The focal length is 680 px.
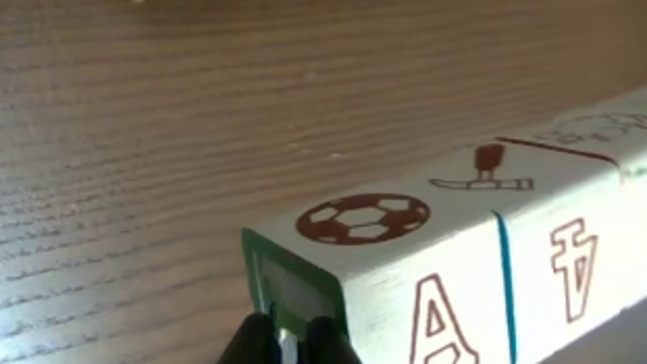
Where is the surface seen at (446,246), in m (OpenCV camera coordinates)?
(0.017, 0.009, 0.099)

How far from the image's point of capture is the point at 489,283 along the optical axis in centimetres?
10.6

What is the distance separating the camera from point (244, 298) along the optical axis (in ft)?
0.753

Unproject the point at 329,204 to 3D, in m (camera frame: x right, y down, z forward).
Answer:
(0.001, 0.004, 0.111)

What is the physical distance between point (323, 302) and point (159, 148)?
11.3 cm

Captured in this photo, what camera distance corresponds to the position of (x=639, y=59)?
1.111 ft

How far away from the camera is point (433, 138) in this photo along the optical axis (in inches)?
10.34

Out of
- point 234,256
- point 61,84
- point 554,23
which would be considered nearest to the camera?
point 61,84

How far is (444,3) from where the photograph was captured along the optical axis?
246mm

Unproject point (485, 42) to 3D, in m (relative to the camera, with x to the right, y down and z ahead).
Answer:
(0.064, -0.055, 0.265)

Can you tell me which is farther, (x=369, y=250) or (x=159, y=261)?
(x=159, y=261)

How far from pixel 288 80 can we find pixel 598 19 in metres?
0.171

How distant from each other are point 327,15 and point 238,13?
3.3 centimetres

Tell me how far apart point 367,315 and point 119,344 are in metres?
0.134

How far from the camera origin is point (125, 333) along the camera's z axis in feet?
0.675

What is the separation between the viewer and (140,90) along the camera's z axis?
0.184 meters

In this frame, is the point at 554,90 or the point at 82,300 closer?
the point at 82,300

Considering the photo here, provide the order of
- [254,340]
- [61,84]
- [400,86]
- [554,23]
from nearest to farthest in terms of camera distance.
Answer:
[254,340] → [61,84] → [400,86] → [554,23]

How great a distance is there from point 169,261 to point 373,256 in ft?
0.410

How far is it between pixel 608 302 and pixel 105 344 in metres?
0.141

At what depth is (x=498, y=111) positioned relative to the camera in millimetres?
282

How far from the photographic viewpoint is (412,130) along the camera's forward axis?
0.255 metres

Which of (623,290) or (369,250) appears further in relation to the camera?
(623,290)
